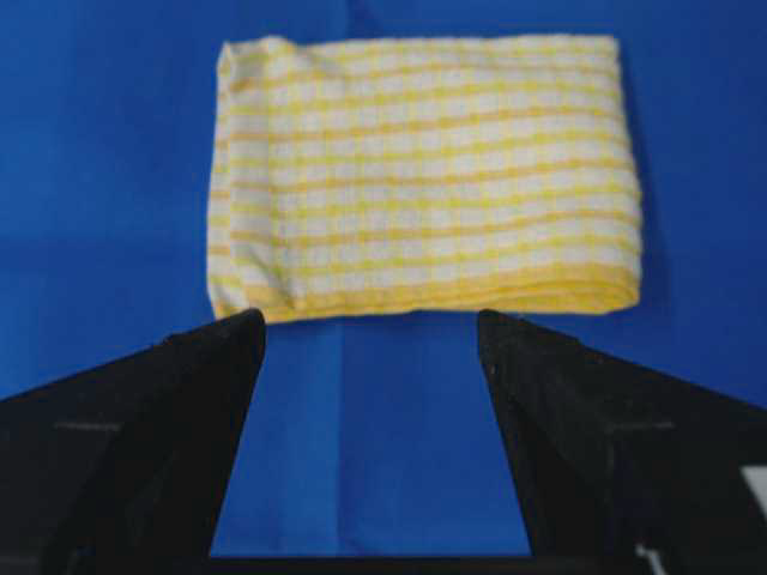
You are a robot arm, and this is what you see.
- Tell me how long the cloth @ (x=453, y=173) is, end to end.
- About 7.4 inches.
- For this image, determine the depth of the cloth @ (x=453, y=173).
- About 13.7 inches.
